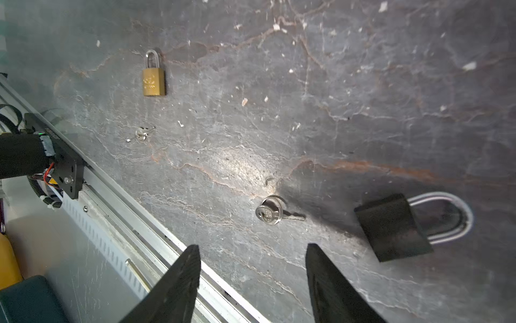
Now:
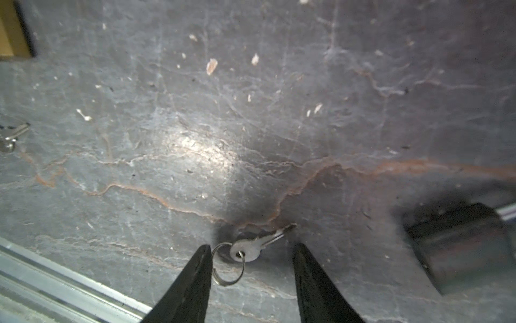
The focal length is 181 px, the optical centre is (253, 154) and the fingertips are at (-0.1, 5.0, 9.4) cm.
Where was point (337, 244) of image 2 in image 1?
[311, 217]
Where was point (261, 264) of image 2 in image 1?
[262, 227]
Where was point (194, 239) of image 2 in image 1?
[224, 203]
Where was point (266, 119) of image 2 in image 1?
[270, 131]
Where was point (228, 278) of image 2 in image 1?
[241, 235]
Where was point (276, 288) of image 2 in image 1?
[271, 248]
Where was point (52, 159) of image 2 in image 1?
[160, 146]
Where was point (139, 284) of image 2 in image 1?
[188, 232]
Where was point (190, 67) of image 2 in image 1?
[234, 102]
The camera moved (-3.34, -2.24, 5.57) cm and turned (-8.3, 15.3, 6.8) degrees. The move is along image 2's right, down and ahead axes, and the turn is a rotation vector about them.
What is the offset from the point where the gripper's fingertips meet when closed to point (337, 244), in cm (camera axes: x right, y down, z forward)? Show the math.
Match in image 1: (311, 217)
Lens distortion: small
Corrected for the turn = (311, 217) rotated by (8.3, -15.3, -6.8) degrees = (265, 183)
Disparity in x = 265 - 337 = -72 px
Pixels from centre = 265 - 253 = 12 px
Depth = (focal length * move right - pixels from centre * move ahead) / disparity = (181 * (-3.34) - 12 * 5.57) / (-72) = (-604.54 - 66.84) / (-72) = -671.38 / (-72) = 9.3 cm
Right of the camera ≈ 4.3 cm
Down from the camera ≈ 4.3 cm
Offset = (right, down, depth) - fingertips = (4.3, 4.3, 9.3) - (-0.1, 5.0, 9.4) = (4.4, -0.7, -0.1) cm
Is that point where the fingertips would close? maybe
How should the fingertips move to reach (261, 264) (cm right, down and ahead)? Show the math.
Match in image 1: (262, 227)
Lens distortion: small
Corrected for the turn = (262, 227) rotated by (8.3, -15.3, -6.8) degrees = (221, 200)
Disparity in y = 200 - 264 = -64 px
Pixels from centre = 200 - 154 = 46 px
Depth = (focal length * move down - pixels from centre * move ahead) / disparity = (181 * (-2.24) - 46 * 5.57) / (-64) = (-405.44 - 256.22) / (-64) = -661.66 / (-64) = 10.3 cm
Right of the camera ≈ 0.4 cm
Down from the camera ≈ 5.8 cm
Offset = (right, down, depth) - fingertips = (0.4, 5.8, 10.3) - (-0.1, 5.0, 9.4) = (0.5, 0.8, 0.9) cm
Is that point where the fingertips would close? maybe
